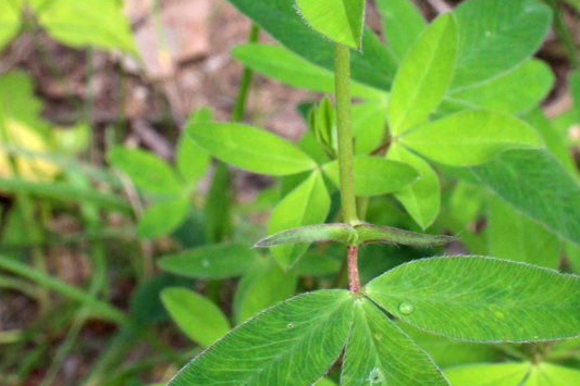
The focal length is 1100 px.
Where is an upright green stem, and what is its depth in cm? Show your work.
Pixel: (347, 152)
Edge pixels: (337, 45), (354, 290)
Size in the image = sqrt((354 - 337)^2 + (290 - 45)^2) = 246 px
True size: about 3.7 cm
Distance from the camera = focal length * true size / size in the image = 1100 * 3.7 / 246 = 16.5 cm
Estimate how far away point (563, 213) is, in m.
0.196
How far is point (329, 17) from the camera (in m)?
0.150
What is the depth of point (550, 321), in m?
0.159
